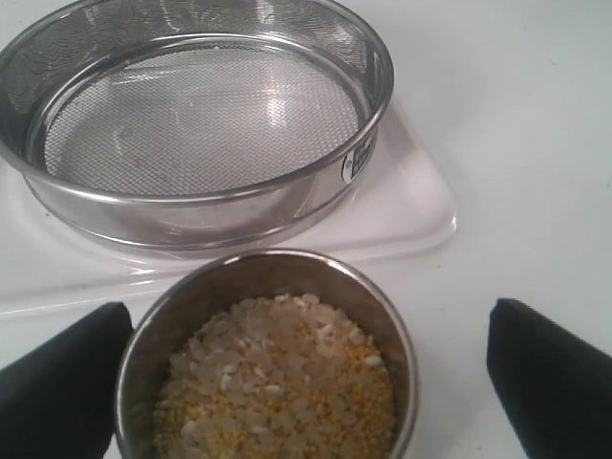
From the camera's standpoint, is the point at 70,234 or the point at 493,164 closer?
the point at 70,234

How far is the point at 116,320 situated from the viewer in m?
0.11

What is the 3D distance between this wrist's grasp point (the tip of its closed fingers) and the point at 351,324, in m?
0.02

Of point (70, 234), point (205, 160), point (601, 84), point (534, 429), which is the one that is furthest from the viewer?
point (601, 84)

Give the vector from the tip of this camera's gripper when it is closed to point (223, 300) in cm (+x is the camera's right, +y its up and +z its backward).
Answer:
(-2.5, 0.6, -1.4)

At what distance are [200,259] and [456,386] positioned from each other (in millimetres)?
124

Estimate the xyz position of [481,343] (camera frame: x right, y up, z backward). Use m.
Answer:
(0.073, -0.056, -0.194)

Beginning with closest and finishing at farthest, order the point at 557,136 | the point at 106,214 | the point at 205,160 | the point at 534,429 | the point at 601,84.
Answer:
the point at 534,429, the point at 106,214, the point at 205,160, the point at 557,136, the point at 601,84

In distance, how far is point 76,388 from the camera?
3.59 inches

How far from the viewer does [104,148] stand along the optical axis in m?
0.28

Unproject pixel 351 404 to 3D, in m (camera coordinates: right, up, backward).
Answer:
(0.012, -0.048, -0.117)

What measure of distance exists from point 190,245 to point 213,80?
0.501 feet

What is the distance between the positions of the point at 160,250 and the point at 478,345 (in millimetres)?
145

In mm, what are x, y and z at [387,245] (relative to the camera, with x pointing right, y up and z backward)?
(41, -18, -233)

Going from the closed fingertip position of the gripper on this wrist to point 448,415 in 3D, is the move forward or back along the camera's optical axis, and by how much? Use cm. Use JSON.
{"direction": "forward", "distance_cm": 5.4}

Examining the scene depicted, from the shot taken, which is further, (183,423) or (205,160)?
(205,160)

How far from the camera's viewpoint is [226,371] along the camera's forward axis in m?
0.12

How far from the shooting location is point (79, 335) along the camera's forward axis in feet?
0.32

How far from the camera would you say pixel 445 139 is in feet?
0.97

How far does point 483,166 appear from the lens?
0.913 feet

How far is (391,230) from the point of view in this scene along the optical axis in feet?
0.79

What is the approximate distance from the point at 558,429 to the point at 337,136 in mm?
214

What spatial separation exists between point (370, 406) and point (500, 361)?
33 millimetres

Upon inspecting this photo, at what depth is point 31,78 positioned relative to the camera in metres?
0.27

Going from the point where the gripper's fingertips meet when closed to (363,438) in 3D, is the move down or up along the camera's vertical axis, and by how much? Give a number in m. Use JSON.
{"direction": "down", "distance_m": 0.022}

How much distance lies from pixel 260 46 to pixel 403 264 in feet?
0.66
